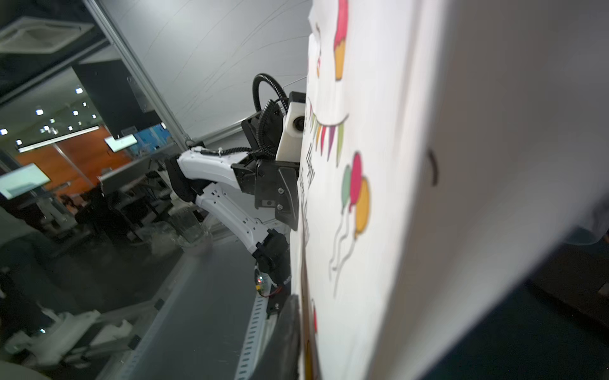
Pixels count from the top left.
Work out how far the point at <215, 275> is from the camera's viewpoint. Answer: 74.2 cm.
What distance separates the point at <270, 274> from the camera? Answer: 57.9 cm.
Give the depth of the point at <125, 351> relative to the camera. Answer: 60.5 cm.
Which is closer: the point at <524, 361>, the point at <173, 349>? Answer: The point at <524, 361>.
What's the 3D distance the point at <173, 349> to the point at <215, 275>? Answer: 21.5 cm.
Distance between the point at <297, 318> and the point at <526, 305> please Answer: 52.5 cm.
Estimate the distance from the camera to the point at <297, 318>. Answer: 7.5 cm.
